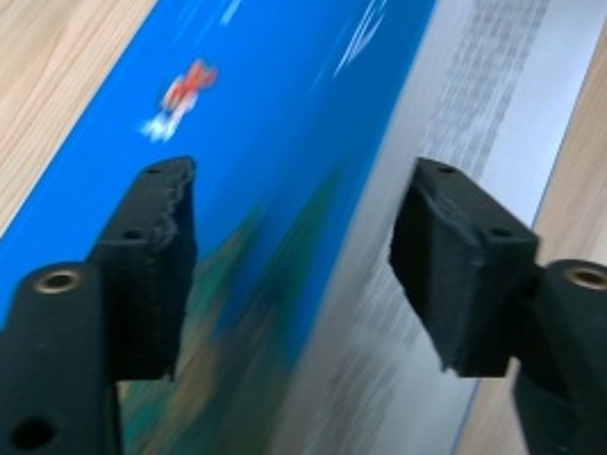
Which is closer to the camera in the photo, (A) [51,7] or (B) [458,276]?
(B) [458,276]

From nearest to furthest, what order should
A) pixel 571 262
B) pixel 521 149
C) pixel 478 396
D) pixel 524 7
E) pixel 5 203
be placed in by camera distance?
pixel 571 262
pixel 478 396
pixel 521 149
pixel 524 7
pixel 5 203

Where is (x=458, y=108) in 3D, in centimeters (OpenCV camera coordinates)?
(5.9, -4.6, 19.2)

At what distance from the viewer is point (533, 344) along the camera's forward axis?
0.08 metres

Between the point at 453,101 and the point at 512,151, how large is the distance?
0.098 ft

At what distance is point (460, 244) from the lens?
3.24 inches

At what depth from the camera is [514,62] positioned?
19.4 cm

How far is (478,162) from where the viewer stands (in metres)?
0.18

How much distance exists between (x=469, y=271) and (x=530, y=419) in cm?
2.4

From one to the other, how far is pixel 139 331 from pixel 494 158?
0.14 metres

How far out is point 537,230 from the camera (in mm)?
170

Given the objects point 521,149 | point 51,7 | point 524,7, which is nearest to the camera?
point 521,149

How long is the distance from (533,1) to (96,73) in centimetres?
20.3

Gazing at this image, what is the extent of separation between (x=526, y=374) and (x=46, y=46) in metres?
0.28

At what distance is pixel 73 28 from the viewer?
260 millimetres

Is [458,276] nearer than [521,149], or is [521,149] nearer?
[458,276]

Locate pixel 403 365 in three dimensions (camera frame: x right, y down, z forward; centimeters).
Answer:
(3.2, 4.4, 16.3)

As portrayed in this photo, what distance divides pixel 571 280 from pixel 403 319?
95 mm

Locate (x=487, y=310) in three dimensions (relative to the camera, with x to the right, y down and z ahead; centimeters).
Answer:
(2.9, 1.3, 8.1)

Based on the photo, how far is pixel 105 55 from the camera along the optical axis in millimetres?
246

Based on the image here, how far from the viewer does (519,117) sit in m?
0.19

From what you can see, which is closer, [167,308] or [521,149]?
[167,308]

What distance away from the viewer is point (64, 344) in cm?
6.0
